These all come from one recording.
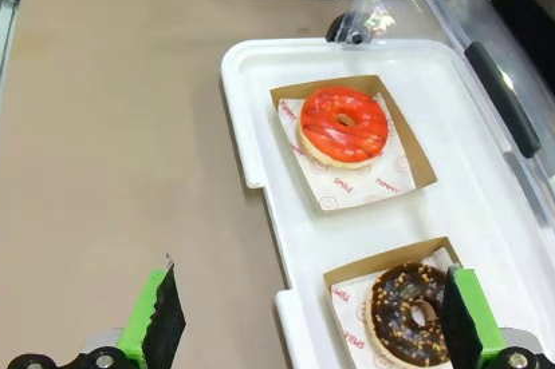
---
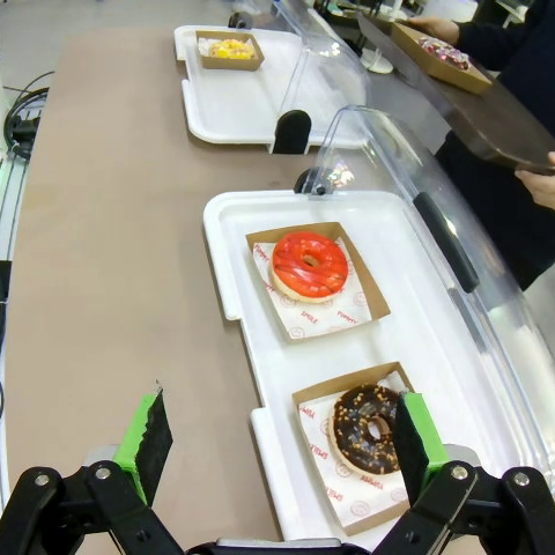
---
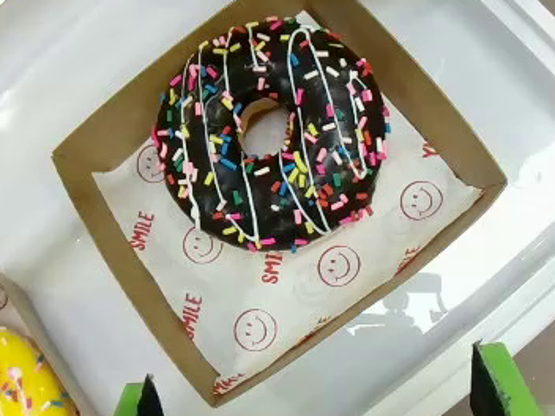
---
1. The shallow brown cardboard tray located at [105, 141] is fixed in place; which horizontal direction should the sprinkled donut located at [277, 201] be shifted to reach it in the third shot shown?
left
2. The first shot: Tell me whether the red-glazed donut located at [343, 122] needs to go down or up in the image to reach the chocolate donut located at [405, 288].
down
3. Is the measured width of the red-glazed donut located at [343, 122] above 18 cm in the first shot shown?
no
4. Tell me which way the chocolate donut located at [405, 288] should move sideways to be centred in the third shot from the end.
left
